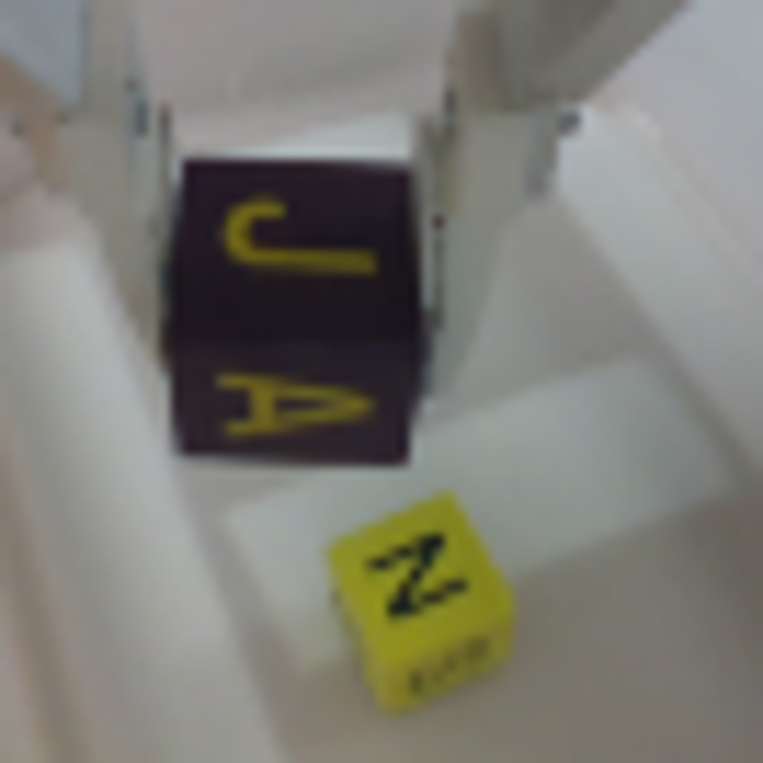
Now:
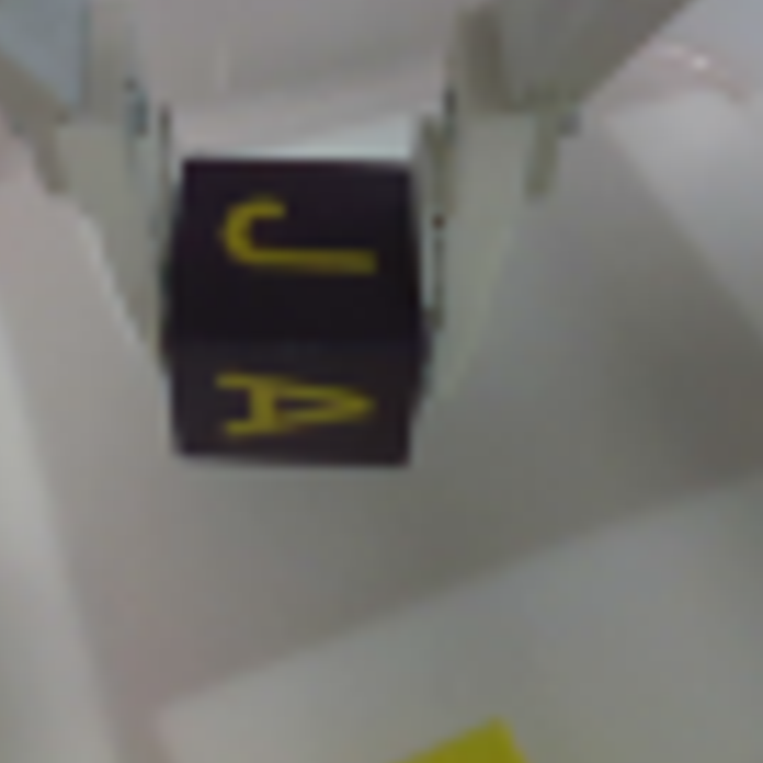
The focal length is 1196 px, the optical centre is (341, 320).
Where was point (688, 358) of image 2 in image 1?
[564, 291]
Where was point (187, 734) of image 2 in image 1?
[248, 521]
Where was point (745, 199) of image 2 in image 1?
[604, 184]
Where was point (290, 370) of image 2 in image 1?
moved
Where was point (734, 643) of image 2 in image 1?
[587, 463]
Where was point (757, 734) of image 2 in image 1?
[599, 513]
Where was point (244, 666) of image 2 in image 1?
[281, 481]
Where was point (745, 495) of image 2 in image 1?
[598, 376]
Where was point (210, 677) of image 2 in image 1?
[259, 488]
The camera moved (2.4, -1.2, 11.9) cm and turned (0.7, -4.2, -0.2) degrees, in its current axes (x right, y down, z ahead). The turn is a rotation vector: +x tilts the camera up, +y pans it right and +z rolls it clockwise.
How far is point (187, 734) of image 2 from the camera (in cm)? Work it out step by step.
In image 1: (248, 521)
Lens distortion: small
With the camera's turn undone = (248, 521) rotated by (-0.7, 4.2, 0.2) degrees = (335, 535)
Parallax in y = 535 - 734 = -199 px
Pixels from centre = 535 - 320 = 215 px
Depth = (focal length * move down - pixels from centre * move ahead) / parallax = (1196 * (-1.2) - 215 * 11.9) / (-199) = (-1435.2 - 2558.5) / (-199) = -3993.7 / (-199) = 20.1 cm
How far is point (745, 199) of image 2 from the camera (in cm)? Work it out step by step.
In image 1: (604, 184)
Lens distortion: small
With the camera's turn undone = (604, 184) rotated by (-0.7, 4.2, 0.2) degrees = (698, 197)
Parallax in x = 698 - 745 = -47 px
Pixels from centre = 698 - 341 = 357 px
Depth = (focal length * move right - pixels from centre * move ahead) / parallax = (1196 * 2.4 - 357 * 11.9) / (-47) = (2870.4 - 4248.3) / (-47) = -1377.9 / (-47) = 29.3 cm
